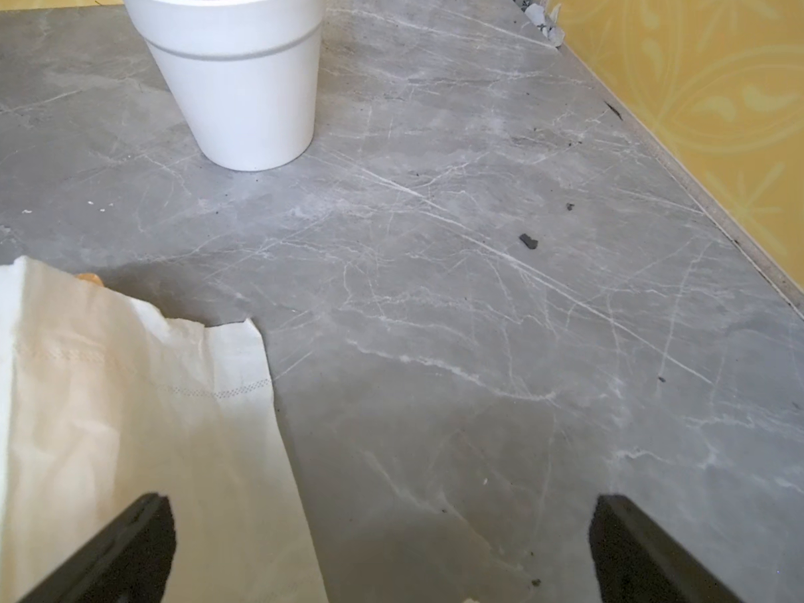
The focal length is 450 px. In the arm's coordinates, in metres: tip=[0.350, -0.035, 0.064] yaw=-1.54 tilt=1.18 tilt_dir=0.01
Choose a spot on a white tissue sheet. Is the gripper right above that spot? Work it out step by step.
White tissue sheet: pixel (32, 402)
Where the gripper would land: (369, 570)
Gap right in the picture ≈ -0.084 m
Gap up in the picture ≈ 0.023 m
Picture right, in the arm's axes = (cos(yaw), sin(yaw)) = (cos(-1.54), sin(-1.54)) = (0.031, -1.000)
Picture up, in the arm's axes = (-sin(yaw), cos(yaw)) = (1.000, 0.031)
Move = gap right · picture right + gap up · picture up = -0.084 · (0.031, -1.000) + 0.023 · (1.000, 0.031) = (0.020, 0.085) m
Goal = tip + move = (0.350, -0.035) + (0.020, 0.085) = (0.370, 0.050) m
Length of the move = √(0.020² + 0.085²) = 0.087 m
Lined up (within 0.02 m)? 0.087 ≥ 0.02, so no
